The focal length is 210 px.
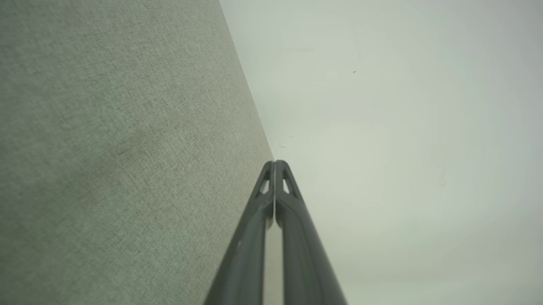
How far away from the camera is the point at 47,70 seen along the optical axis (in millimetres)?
113

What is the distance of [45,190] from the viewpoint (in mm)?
112

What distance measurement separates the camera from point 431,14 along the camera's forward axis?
38.6cm

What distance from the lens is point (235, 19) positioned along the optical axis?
463mm

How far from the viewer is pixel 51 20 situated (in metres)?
0.116

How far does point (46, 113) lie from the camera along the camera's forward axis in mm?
112

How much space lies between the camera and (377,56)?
43.1cm

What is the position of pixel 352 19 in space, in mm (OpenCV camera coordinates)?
(163, -291, 412)

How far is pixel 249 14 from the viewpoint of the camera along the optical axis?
1.490ft

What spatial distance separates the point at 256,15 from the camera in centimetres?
44.7
